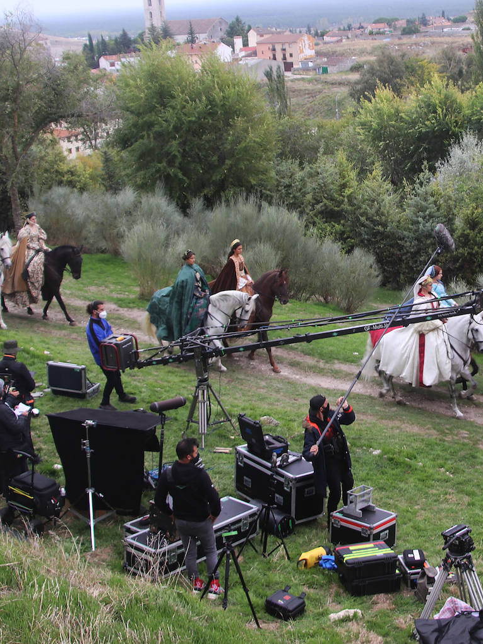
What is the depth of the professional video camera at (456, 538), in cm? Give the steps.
Endpoints: (442, 546), (474, 546)
Real span ≈ 25.4 cm
Span in pixels = 474 - 442 = 32 px
Focal length ≈ 700 px
Depth = focal length × real span / span in pixels = 700 × 25.4 / 32 = 555.6 cm
